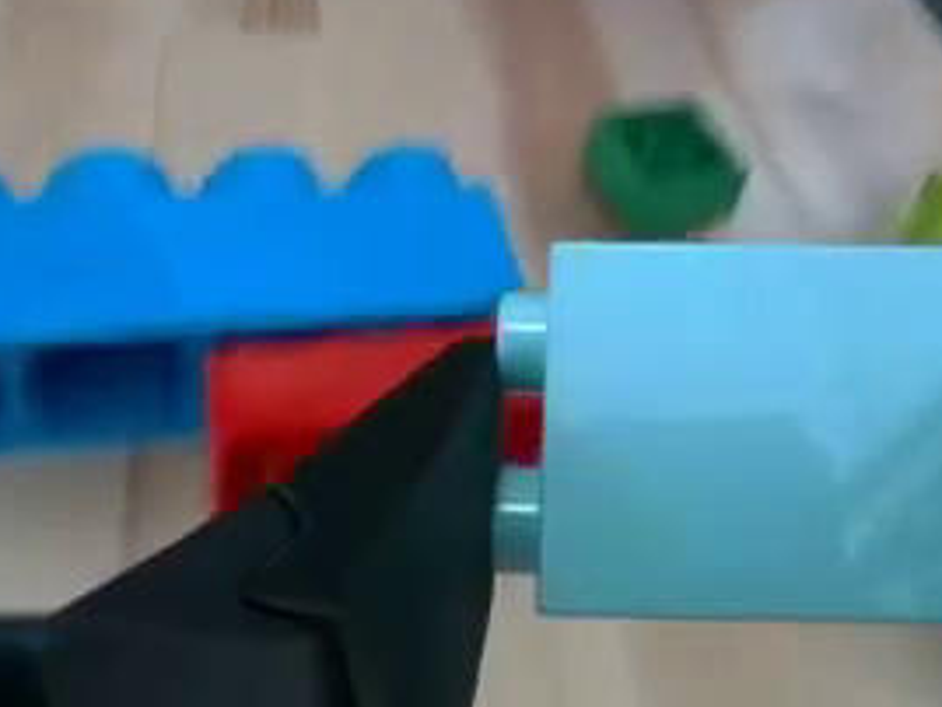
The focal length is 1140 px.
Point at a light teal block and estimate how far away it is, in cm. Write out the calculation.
Location: (765, 369)
Endpoints: (772, 246), (772, 617)
Apparent size = 617 - 246 = 371 px
True size ~ 3.2 cm
Distance from the camera = focal length * true size / apparent size = 1140 * 3.2 / 371 = 9.8 cm
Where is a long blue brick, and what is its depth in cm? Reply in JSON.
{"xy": [19, 316], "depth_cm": 20.0}
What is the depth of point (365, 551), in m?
0.07
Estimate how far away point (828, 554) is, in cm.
9.5
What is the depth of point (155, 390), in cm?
22.0
